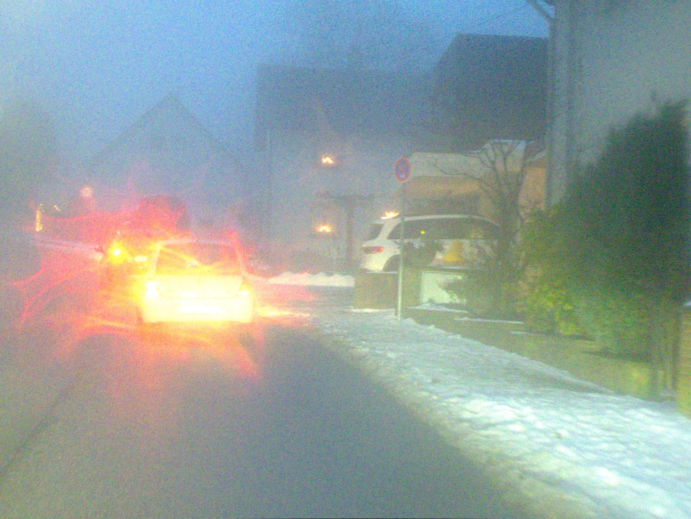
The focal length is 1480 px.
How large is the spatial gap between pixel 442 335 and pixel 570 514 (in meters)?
13.3

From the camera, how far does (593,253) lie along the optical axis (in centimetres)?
1474

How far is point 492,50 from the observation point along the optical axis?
108ft

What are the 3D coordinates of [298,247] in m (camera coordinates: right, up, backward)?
(-1.90, 0.50, -59.35)

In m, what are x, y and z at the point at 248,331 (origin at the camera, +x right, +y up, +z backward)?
(-1.31, -0.96, -19.84)

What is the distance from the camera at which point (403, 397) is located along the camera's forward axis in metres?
13.8

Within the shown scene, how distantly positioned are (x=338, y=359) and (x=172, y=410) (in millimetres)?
5126

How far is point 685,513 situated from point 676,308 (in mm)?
6255

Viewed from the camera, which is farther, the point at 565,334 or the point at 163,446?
the point at 565,334

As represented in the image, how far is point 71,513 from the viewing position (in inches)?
318

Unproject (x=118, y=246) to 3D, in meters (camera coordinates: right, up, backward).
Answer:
(-5.08, 0.28, -33.21)

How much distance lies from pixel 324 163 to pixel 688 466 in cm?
5016

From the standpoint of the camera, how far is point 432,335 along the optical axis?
21.4 meters

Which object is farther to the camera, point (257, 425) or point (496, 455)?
point (257, 425)

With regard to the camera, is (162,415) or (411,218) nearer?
(162,415)

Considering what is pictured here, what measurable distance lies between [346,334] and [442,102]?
3866 millimetres

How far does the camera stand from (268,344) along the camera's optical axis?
19747mm

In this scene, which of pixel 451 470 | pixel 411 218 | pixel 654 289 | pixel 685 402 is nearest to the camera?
pixel 451 470

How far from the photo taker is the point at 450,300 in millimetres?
25178

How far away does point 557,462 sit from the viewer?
9.57m

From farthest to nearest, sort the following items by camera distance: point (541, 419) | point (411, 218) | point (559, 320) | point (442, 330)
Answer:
point (411, 218) → point (442, 330) → point (559, 320) → point (541, 419)

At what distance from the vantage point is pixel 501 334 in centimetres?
1928

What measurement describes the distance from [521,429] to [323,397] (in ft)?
10.4
